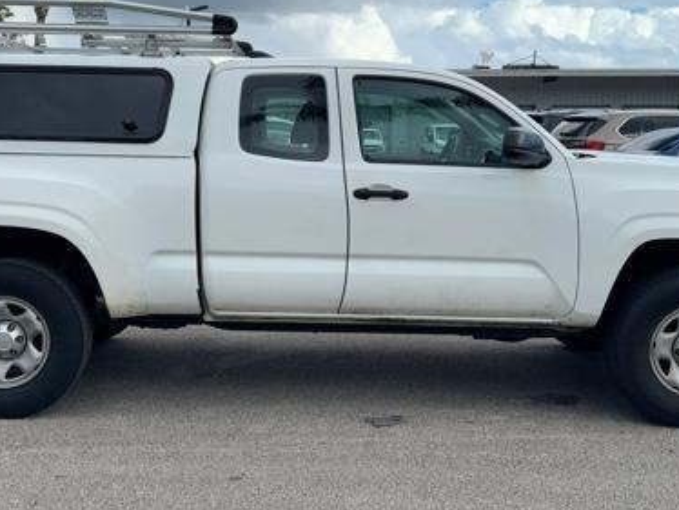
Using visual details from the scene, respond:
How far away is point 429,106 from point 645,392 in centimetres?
189

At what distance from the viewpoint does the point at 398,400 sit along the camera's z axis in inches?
226

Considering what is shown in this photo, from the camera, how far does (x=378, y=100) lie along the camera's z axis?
17.2ft

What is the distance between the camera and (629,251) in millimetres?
5125

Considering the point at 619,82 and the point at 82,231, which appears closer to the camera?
the point at 82,231

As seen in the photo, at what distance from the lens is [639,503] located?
430 centimetres

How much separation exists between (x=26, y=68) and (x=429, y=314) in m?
2.53

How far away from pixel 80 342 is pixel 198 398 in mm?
870

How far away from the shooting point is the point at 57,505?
13.6 feet

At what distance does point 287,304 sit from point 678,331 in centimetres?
206

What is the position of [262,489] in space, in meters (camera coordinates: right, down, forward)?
(-0.34, 1.03, 4.37)

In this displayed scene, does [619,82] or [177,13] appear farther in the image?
[619,82]

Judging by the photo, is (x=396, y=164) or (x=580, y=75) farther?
(x=580, y=75)

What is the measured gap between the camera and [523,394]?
233 inches

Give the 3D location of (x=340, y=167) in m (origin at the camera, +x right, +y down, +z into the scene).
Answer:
(0.00, -0.46, 5.10)

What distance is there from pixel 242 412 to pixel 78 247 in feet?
4.26

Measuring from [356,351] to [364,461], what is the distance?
86.6 inches

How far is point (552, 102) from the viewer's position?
42.6 m

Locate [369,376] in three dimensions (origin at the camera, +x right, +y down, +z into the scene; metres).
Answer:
(0.19, 0.77, 6.25)

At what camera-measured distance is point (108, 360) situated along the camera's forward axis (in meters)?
6.54

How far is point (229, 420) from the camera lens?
5.33 metres
